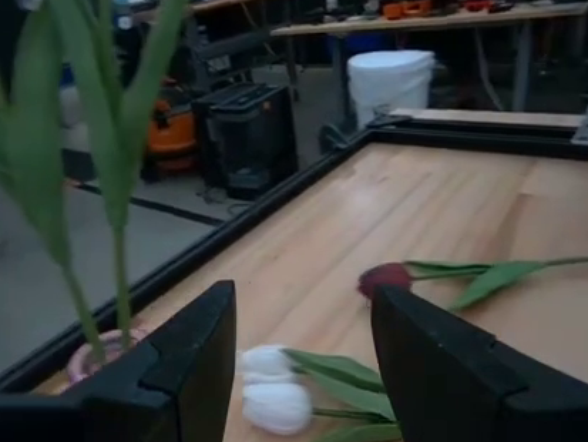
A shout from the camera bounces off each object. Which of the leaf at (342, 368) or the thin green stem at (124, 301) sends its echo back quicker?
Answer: the thin green stem
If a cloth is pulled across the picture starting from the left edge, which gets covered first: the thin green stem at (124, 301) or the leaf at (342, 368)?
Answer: the thin green stem
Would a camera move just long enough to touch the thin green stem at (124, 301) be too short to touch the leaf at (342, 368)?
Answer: yes
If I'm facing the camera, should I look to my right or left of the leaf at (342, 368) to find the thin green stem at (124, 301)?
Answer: right
